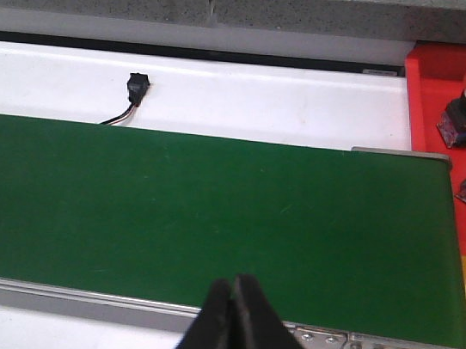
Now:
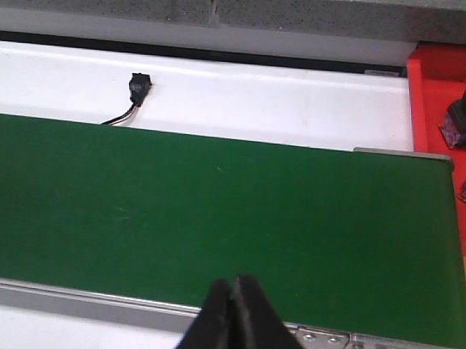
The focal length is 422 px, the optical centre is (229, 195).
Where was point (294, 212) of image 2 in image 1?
[292, 212]
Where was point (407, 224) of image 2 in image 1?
[404, 224]
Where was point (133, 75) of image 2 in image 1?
[131, 75]
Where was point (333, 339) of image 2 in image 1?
[331, 339]
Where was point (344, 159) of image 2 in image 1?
[342, 159]
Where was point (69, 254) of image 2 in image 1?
[67, 254]
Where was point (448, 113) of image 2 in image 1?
[446, 112]
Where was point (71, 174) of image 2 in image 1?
[69, 174]
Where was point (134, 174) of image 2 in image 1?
[132, 173]
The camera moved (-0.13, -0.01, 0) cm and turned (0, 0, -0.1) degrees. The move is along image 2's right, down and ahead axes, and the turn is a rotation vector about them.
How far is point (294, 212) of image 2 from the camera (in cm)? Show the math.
Match in image 1: (292, 212)
Lens distortion: small
Corrected for the turn = (292, 212) rotated by (0, 0, 0.1) degrees = (292, 212)
Shift in x = 292 - 294 = -2 px, too small to triangulate
Estimated depth: about 31.8 cm
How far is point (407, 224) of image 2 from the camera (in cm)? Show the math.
Match in image 1: (404, 224)
Lens distortion: small
Corrected for the turn = (404, 224) rotated by (0, 0, 0.1) degrees = (404, 224)
Shift in x = 404 - 407 = -3 px, too small to triangulate
Estimated depth: about 30.9 cm
